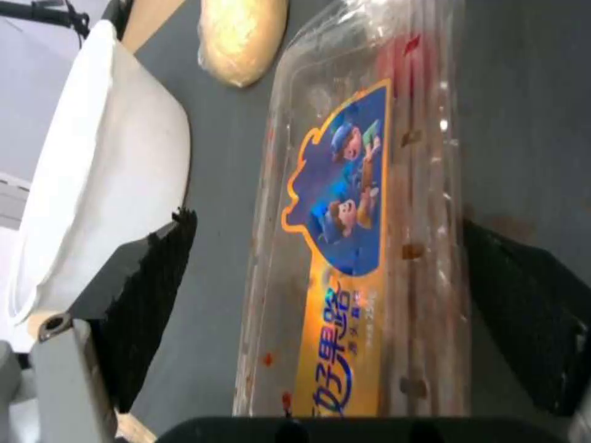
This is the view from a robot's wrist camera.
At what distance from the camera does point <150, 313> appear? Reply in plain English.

It's 9.2 cm away.

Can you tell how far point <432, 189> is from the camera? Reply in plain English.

Point <432, 189> sits about 11.4 cm away.

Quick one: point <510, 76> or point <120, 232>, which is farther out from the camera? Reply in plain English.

It would be point <120, 232>.

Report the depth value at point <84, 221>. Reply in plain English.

Approximately 22.3 cm.

